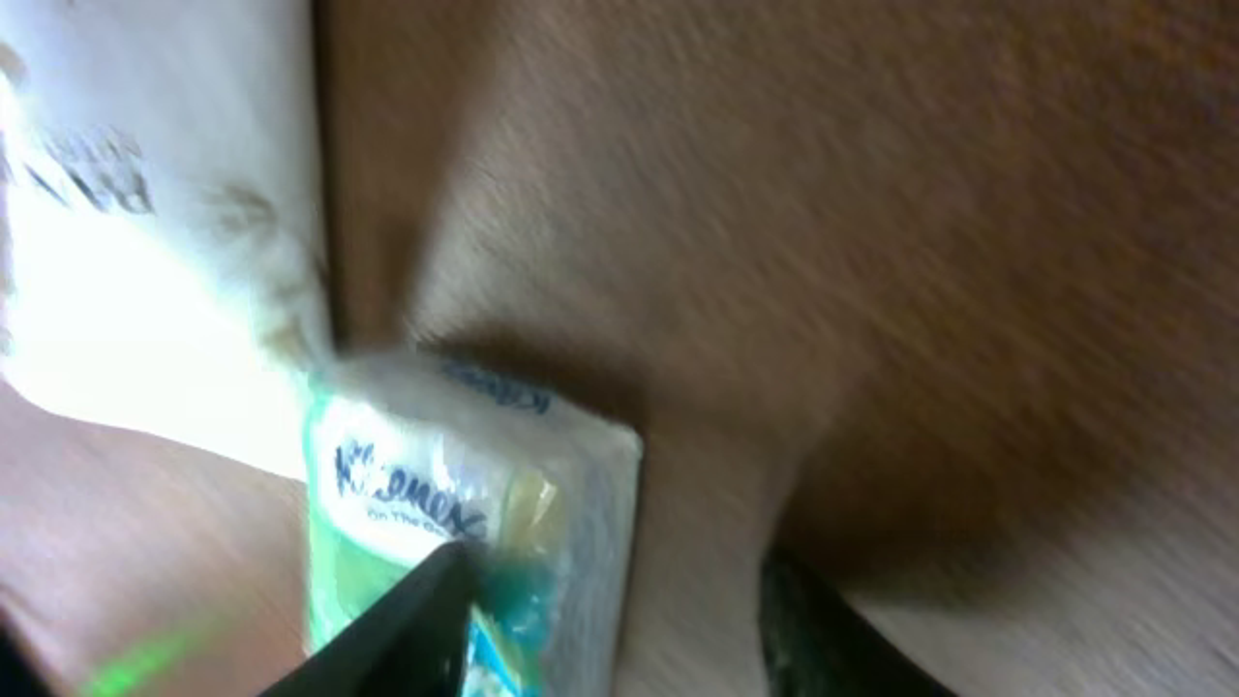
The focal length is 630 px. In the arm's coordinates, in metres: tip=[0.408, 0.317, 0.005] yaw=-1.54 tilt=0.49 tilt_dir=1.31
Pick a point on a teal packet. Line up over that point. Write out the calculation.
Teal packet: at (453, 455)
Going straight down, the gripper lands at: (612, 576)
Offset right in the image ≈ -0.017 m
Offset up in the image ≈ 0.023 m
Image right, in the arm's axes = (cos(yaw), sin(yaw)) = (cos(-1.54), sin(-1.54)) = (0.031, -1.000)
Image up, in the arm's axes = (-sin(yaw), cos(yaw)) = (1.000, 0.031)
Move = offset right × image right + offset up × image up = -0.017 × (0.031, -1.000) + 0.023 × (1.000, 0.031) = (0.022, 0.018) m
Goal = tip + move = (0.408, 0.317) + (0.022, 0.018) = (0.430, 0.335) m
Length of the move = √(0.022² + 0.018²) = 0.028 m
Already lined up (within 0.02 m)? 0.028 ≥ 0.02, so no
